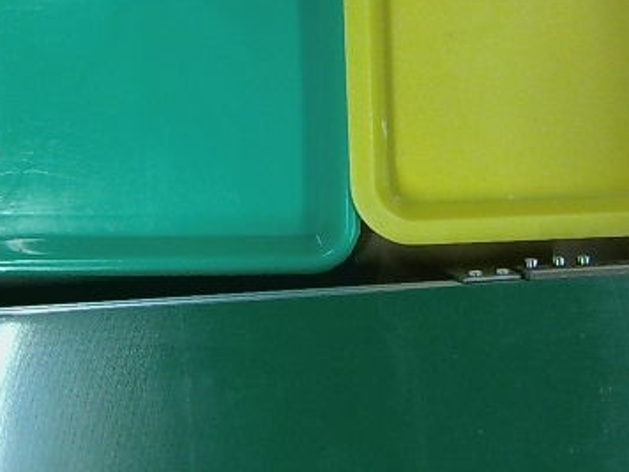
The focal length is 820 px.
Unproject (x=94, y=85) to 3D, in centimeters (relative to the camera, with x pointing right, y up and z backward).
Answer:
(-13.2, 9.1, -49.5)

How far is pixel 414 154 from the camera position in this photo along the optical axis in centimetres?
49.7

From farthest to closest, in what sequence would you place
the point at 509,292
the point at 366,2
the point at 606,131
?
the point at 606,131 > the point at 366,2 > the point at 509,292

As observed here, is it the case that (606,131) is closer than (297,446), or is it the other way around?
(297,446)

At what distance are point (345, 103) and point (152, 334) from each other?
170 millimetres

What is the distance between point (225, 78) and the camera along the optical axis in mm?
495

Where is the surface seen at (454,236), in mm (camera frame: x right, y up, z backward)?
(82, 0, -473)

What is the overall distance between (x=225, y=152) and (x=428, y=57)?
0.137m

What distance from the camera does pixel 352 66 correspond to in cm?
46.8

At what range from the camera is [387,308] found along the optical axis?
1.426 ft

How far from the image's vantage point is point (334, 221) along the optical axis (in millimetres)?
485

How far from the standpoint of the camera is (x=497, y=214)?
478 millimetres

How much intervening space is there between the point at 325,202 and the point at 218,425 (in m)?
0.143

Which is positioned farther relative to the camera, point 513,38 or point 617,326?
point 513,38

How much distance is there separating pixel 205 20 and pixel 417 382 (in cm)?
24.7

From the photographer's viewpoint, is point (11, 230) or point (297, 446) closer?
point (297, 446)

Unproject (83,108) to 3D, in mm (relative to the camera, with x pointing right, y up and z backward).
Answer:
(-139, 77, -496)

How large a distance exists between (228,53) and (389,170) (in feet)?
0.395

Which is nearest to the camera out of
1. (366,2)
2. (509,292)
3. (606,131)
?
(509,292)

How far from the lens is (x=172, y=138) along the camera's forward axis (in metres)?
0.497

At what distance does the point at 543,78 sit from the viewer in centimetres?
49.4

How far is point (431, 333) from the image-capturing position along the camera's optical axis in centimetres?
43.6

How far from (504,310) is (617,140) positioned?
14.6 centimetres
